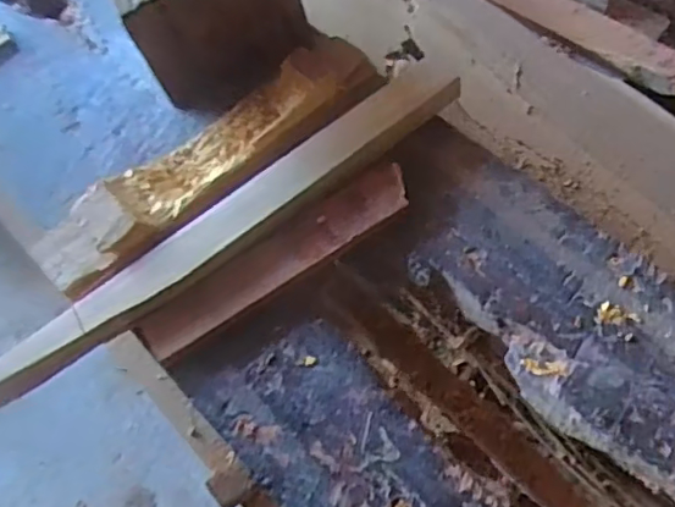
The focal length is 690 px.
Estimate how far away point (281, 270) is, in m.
0.675
